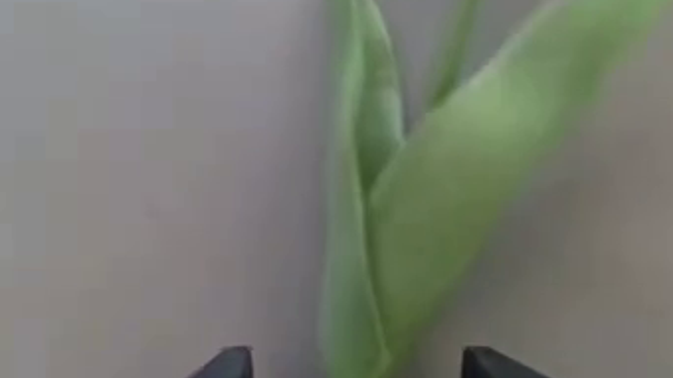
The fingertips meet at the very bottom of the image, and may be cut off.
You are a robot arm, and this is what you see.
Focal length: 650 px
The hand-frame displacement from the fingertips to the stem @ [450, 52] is 0.6 inches right, 2.0 inches up and 1.3 inches forward.
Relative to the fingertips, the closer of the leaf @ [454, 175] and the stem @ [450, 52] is the leaf.
